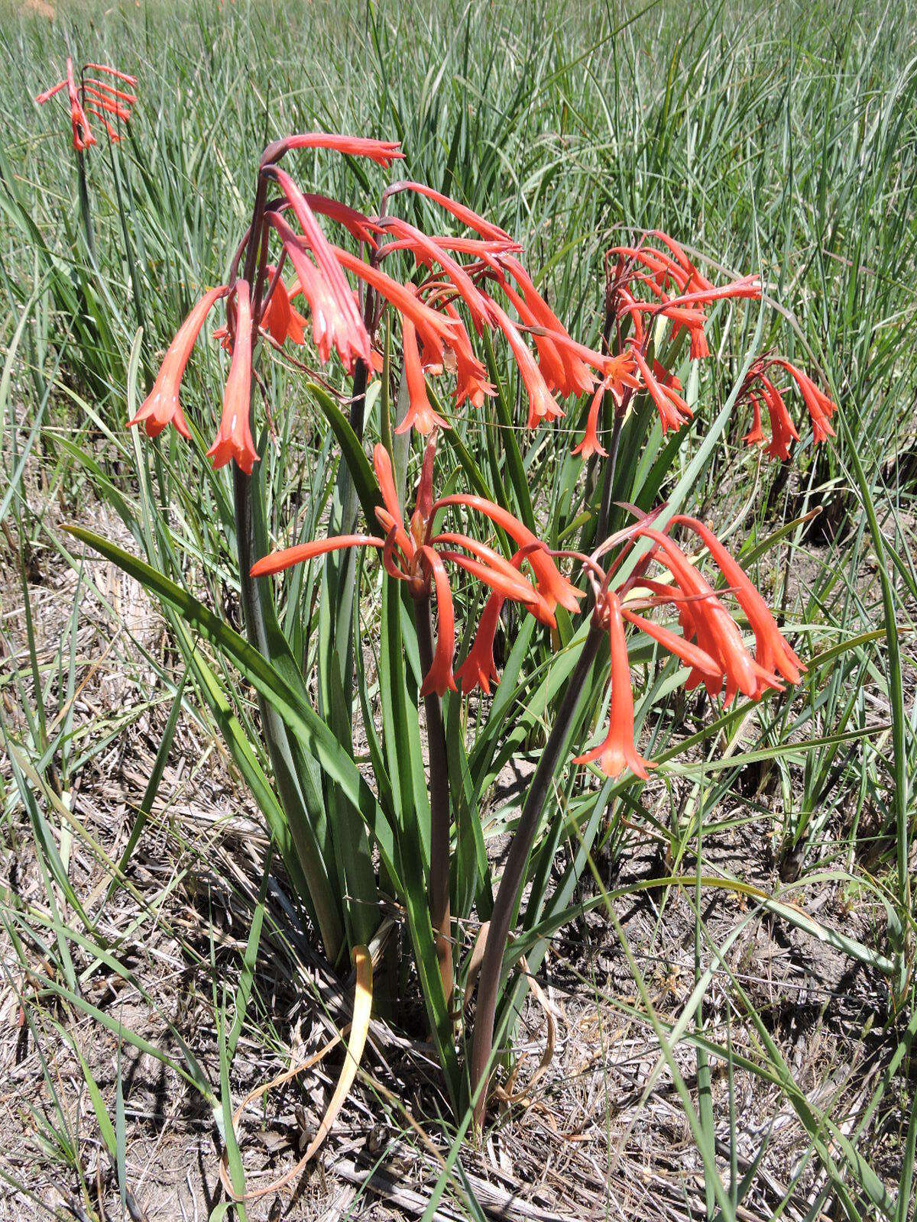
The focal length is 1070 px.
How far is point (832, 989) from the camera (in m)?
0.48
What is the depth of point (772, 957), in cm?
49.2
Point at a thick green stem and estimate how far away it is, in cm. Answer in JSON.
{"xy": [519, 871], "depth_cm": 34.1}
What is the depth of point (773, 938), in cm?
50.3
